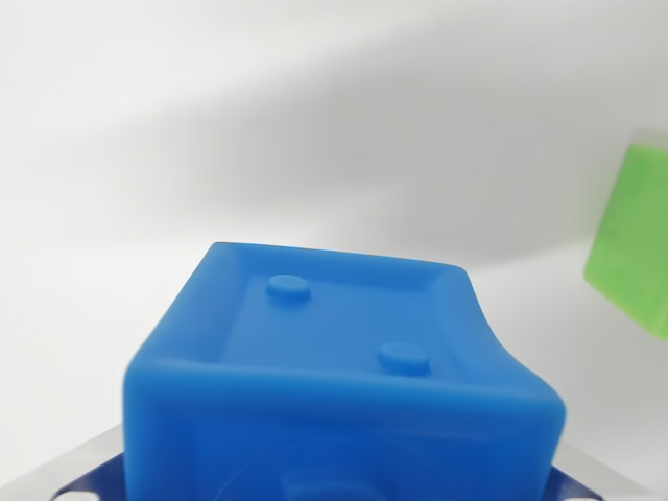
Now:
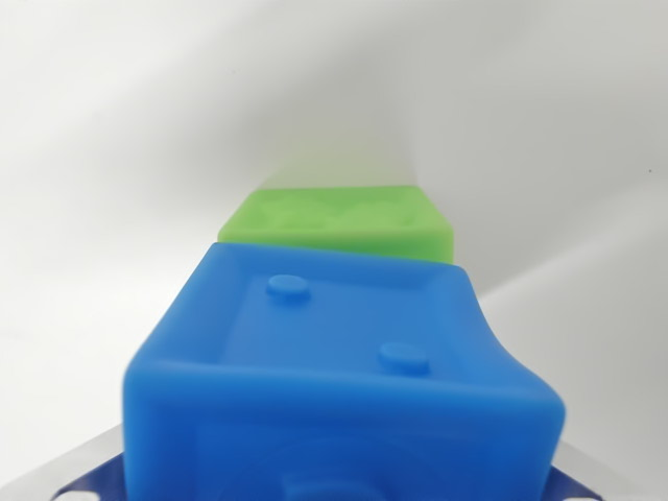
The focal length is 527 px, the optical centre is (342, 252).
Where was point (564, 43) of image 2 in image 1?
out of view
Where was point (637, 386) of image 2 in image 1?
out of view
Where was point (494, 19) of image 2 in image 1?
out of view
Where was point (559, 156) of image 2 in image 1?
out of view
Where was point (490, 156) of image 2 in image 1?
out of view
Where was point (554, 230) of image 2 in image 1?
out of view
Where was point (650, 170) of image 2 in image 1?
out of view
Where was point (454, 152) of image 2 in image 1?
out of view
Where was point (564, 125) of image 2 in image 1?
out of view
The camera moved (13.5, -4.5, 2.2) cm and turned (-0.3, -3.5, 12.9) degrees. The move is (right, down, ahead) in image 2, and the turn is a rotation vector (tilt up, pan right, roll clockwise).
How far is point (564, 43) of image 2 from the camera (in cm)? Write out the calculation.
Match in image 1: out of view, so can't triangulate
Depth by eye ≈ 15.5 cm
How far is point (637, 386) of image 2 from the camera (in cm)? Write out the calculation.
Match in image 1: out of view, so can't triangulate
Depth by eye ≈ 18.9 cm
